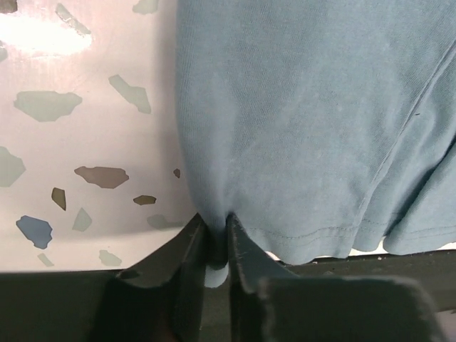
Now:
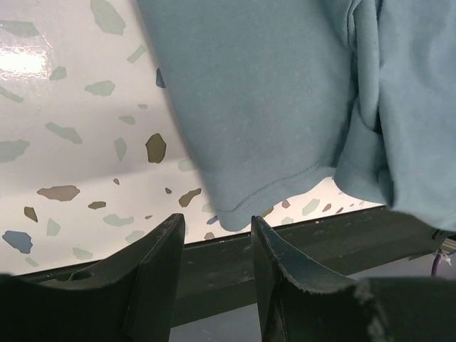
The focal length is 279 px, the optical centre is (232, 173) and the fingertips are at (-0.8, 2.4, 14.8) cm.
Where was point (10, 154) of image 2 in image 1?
[52, 112]
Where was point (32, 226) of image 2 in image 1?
[57, 214]
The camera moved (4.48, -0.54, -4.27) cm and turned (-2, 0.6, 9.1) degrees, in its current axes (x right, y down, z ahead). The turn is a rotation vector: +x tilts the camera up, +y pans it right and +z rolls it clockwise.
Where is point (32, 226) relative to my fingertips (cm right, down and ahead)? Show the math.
In image 1: (57, 214)
Lens distortion: small
Corrected for the turn = (57, 214) rotated by (2, -0.6, -9.1) degrees = (62, 232)
Shift in x = 62 - 32 = 30 px
Pixels from centre = 62 - 232 = -170 px
Depth = (focal length * move right - pixels from centre * move ahead) / shift = (279 * 4.48 - (-170) * (-4.27)) / 30 = (1249.92 - 725.9) / 30 = 524.02 / 30 = 17.5 cm
Right of the camera ~ -12.8 cm
Down from the camera ~ 3.4 cm
Offset = (right, down, depth) - fingertips = (-12.8, 3.4, 17.5) - (-0.8, 2.4, 14.8) = (-12.0, 1.0, 2.7) cm
Between the fingers? no
